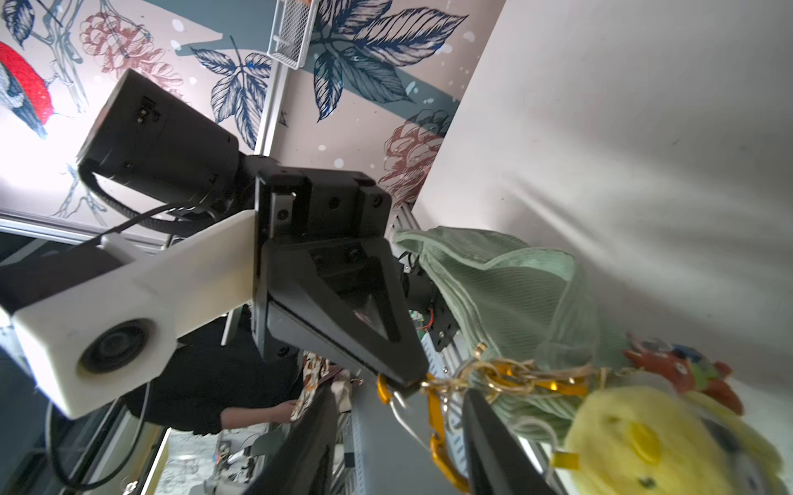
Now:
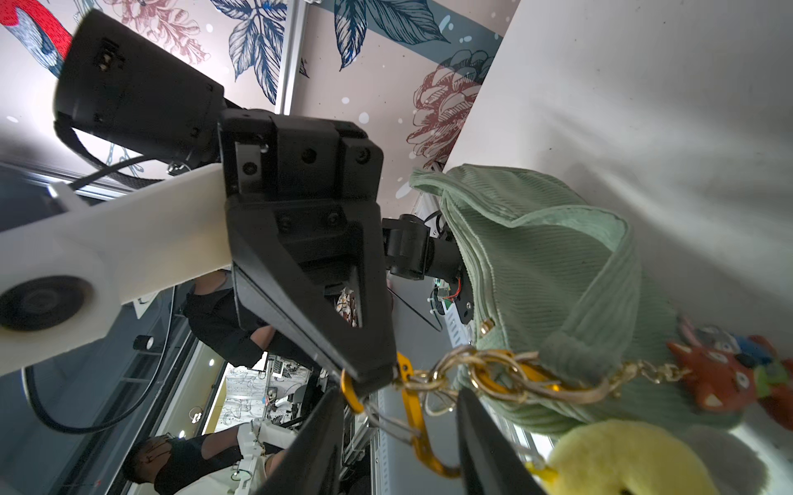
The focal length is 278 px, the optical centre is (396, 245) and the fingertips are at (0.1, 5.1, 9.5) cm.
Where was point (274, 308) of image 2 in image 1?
[315, 335]
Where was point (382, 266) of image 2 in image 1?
[399, 292]
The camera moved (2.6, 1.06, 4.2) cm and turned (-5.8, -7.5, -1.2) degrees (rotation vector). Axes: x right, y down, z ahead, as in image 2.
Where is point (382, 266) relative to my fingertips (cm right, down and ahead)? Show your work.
Match in image 1: (399, 292)
Lens distortion: small
Without the rotation = (399, 292) rotated by (5.8, 7.5, 1.2) degrees = (435, 264)
Parallax in x = 435 - 382 = 53 px
Pixels from centre = 435 - 396 = 39 px
Depth = (focal length · move right - pixels from centre · move ahead) / parallax = (278 · 2.6 - 39 · 4.2) / 53 = (722.8 - 163.8) / 53 = 559 / 53 = 10.5 cm
Right of the camera = (x - centre x) · depth / focal length = (382 - 396) · 10.5 / 278 = -0.5 cm
Down from the camera = (y - centre y) · depth / focal length = (266 - 245) · 10.5 / 278 = 0.8 cm
From the fingertips = (right, down, depth) - fingertips = (-0.5, 0.8, 10.5) - (0.1, 5.1, 9.5) = (-0.6, -4.3, 1.0) cm
Between the fingers? no
